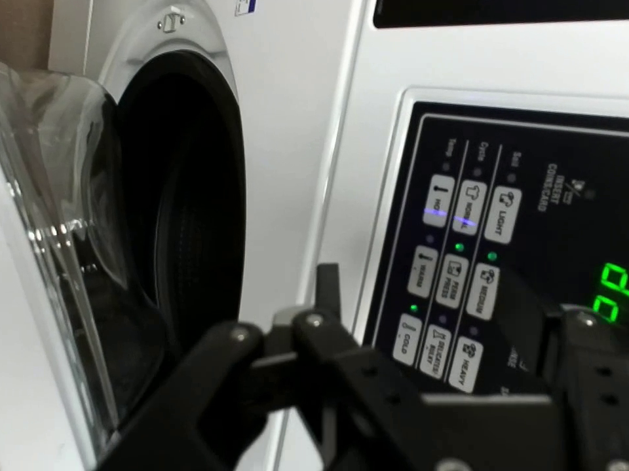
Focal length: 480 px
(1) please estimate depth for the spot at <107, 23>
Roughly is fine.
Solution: Around 617 millimetres
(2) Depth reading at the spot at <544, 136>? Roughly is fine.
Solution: Around 192 millimetres
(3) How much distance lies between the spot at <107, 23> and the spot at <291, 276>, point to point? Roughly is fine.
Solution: Around 504 millimetres
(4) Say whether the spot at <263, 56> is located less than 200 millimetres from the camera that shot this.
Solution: Nope
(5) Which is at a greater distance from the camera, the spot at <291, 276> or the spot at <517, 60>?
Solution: The spot at <291, 276>
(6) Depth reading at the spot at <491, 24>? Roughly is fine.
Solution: Around 207 millimetres
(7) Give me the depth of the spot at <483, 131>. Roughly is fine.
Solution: Around 208 millimetres
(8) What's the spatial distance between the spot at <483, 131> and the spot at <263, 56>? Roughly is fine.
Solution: Around 172 millimetres
